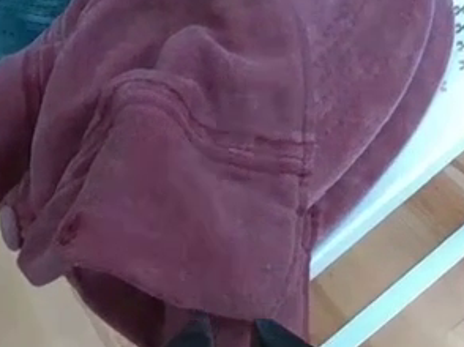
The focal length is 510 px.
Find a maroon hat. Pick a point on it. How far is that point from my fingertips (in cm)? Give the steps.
Where the fingertips would meet: at (235, 336), depth ≈ 10.9 cm
Maroon hat: at (210, 139), depth ≈ 15.0 cm
Forward = object depth − fingertip depth = 15.0 − 10.9 = 4.1 cm
Right of the fingertips ≈ -0.3 cm
Down from the fingertips ≈ -5.1 cm
Straight-line distance = √(forward² + right² + down²) = √(4.1² + (-0.3)² + (-5.1)²) = 6.6 cm
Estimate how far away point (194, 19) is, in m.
0.17
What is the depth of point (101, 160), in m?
0.13
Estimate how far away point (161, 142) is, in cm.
13.1
